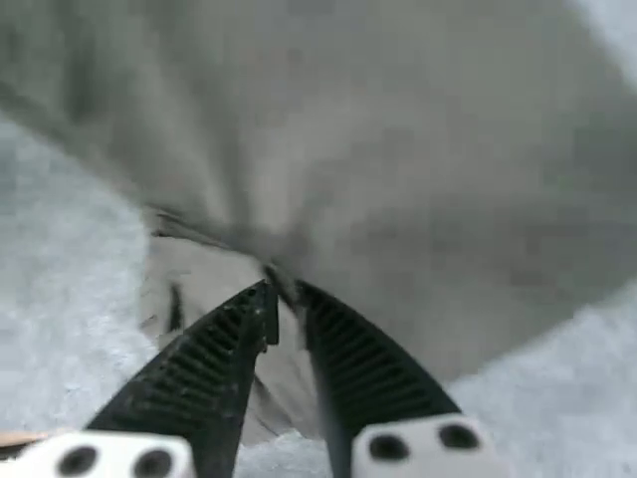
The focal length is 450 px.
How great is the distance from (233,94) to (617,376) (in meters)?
0.213

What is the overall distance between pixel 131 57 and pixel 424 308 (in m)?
0.149

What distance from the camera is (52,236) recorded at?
0.607ft

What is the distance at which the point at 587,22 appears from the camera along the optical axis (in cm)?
14.2

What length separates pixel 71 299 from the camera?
0.200 meters

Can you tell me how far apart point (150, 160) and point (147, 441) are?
0.118 metres

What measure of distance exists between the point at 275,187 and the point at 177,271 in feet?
0.176

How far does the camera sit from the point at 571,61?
147 mm

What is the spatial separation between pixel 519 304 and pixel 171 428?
0.159m

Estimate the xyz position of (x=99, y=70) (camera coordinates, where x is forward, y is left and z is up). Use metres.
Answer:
(0.157, 0.074, 0.056)

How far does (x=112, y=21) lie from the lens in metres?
0.147

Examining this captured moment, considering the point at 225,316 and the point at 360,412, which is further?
the point at 225,316

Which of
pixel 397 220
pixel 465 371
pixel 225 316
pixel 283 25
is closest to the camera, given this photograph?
pixel 225 316

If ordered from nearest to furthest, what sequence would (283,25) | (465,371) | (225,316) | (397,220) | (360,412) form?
(360,412) → (225,316) → (283,25) → (397,220) → (465,371)

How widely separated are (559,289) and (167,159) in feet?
0.546

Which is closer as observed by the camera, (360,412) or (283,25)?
(360,412)

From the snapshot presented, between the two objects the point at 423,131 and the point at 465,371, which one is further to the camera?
the point at 465,371

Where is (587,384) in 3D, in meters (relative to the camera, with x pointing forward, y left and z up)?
(0.214, -0.130, -0.072)

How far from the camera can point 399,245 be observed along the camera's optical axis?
182 millimetres

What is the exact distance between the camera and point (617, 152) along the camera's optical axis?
0.530 feet

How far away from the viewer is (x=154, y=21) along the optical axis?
14.6 centimetres

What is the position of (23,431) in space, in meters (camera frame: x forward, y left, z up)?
(0.243, 0.156, -0.107)

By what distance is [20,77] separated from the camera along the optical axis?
16.0cm
